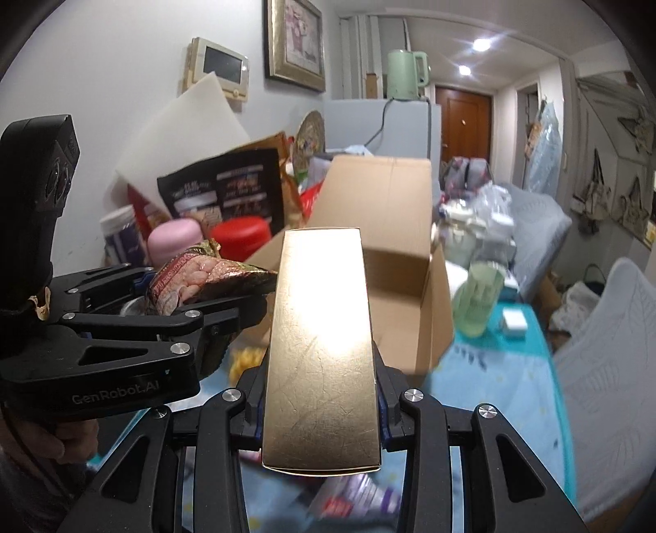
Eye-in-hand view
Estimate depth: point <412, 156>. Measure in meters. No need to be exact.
0.92 meters.
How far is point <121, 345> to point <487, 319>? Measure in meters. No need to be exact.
0.44 meters.
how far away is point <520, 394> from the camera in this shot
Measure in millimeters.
242 millimeters.
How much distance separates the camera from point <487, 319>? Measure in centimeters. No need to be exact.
34 centimeters.
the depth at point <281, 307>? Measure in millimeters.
89 millimeters.
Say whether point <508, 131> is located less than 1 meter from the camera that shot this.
No.
